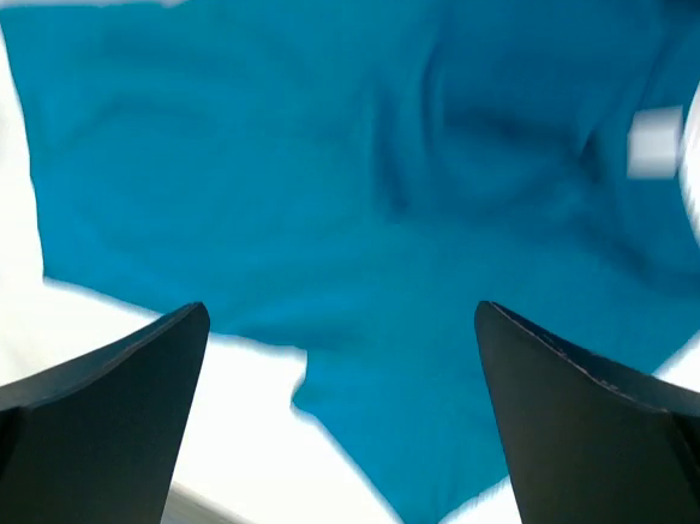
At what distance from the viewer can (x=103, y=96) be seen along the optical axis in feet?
1.39

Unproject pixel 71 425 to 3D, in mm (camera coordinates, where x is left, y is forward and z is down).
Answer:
(46, 77, 27)

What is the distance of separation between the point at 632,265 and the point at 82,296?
0.54m

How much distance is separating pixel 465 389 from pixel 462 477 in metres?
0.08

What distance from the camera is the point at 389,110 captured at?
304 millimetres

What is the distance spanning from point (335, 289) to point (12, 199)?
0.44m

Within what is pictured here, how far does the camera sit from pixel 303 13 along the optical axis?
0.32 metres

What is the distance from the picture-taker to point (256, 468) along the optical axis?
1.567 ft

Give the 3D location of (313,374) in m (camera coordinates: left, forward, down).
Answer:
(0.031, 0.404, 0.097)

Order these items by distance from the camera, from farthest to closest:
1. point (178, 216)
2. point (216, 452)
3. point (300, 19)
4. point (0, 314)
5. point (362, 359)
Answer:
point (0, 314) → point (216, 452) → point (178, 216) → point (362, 359) → point (300, 19)

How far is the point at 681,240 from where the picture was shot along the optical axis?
25.7cm

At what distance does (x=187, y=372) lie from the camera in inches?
5.22

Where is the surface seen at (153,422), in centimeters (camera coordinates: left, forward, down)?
(4.6, 10.8, 3.8)

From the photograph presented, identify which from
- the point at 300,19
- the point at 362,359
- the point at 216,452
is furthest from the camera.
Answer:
the point at 216,452

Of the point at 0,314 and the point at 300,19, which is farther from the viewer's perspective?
the point at 0,314

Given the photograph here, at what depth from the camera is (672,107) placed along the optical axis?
0.804 ft

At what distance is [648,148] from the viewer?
0.26 meters

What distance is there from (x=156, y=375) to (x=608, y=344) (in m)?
0.28

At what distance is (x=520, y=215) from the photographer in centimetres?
28.0

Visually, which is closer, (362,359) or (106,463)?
(106,463)

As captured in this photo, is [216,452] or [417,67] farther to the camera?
[216,452]

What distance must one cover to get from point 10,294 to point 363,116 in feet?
1.86

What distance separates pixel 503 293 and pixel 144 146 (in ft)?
1.08
